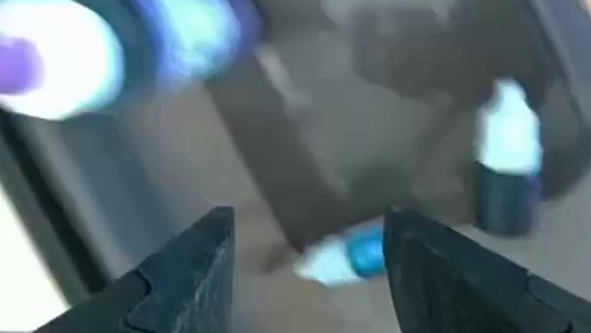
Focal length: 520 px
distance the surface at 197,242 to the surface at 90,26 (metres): 0.073
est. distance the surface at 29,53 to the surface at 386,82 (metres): 0.117
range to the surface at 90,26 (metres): 0.126
